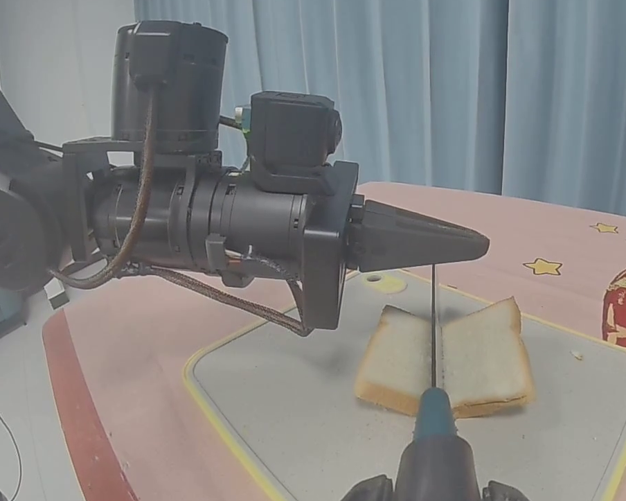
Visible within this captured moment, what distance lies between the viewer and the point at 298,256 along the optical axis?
171mm

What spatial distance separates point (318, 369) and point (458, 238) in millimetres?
117

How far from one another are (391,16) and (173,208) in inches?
48.67

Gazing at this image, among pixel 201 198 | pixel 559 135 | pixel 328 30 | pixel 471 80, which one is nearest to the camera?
pixel 201 198

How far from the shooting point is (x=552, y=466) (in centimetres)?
11.4

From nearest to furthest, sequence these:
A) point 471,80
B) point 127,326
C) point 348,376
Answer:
point 348,376, point 127,326, point 471,80

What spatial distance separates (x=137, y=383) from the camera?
0.833 feet

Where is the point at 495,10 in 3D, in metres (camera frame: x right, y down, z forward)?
(0.441, -0.687, 0.822)

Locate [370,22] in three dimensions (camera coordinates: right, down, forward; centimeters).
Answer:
(15.3, -81.4, 119.3)

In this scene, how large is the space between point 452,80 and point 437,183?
1.111ft

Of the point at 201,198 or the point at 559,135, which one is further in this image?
the point at 559,135

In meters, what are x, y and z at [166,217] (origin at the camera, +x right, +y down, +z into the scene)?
(-0.071, -0.016, 0.179)

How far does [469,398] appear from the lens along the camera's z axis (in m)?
0.15

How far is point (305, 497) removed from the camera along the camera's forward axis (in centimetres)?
14.1

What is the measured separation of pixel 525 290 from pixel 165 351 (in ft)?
0.97

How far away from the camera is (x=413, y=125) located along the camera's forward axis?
1190 millimetres

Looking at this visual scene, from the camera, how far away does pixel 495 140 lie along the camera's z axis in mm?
957

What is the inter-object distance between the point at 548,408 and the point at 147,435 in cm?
23.0

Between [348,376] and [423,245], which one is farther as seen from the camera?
[348,376]

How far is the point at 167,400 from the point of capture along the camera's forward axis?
0.23 m

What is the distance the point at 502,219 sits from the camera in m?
0.42

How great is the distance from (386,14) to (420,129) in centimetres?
41.5

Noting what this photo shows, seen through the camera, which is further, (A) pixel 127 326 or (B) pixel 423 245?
(A) pixel 127 326
